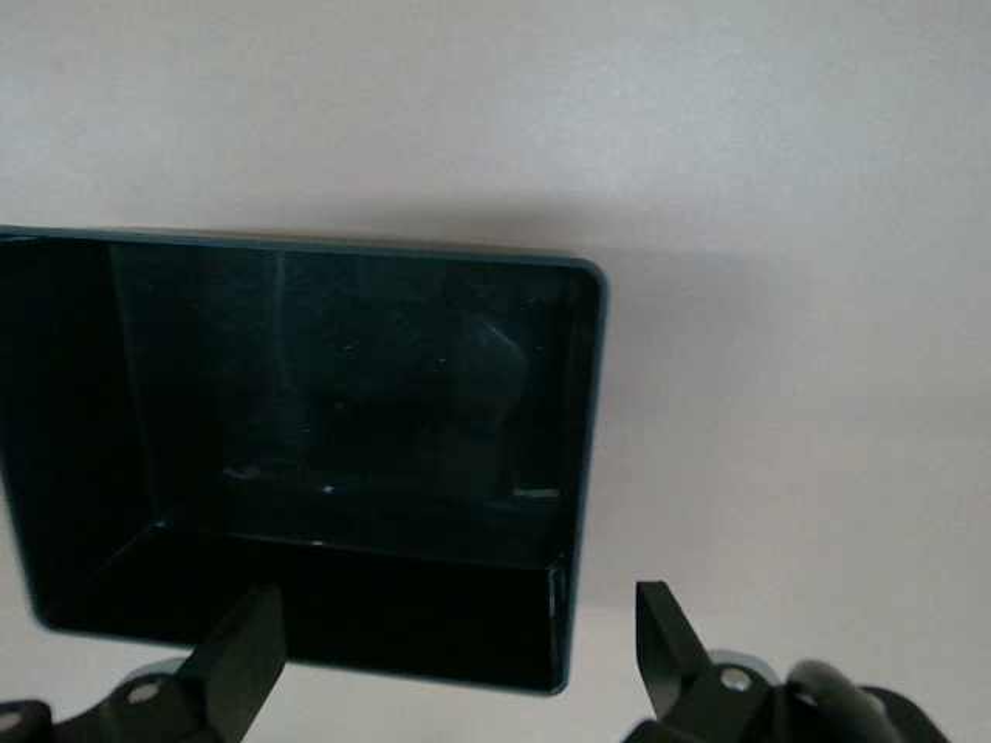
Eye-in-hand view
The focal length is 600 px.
fingertips to the box located at (341, 418) (centimetres): 26.2
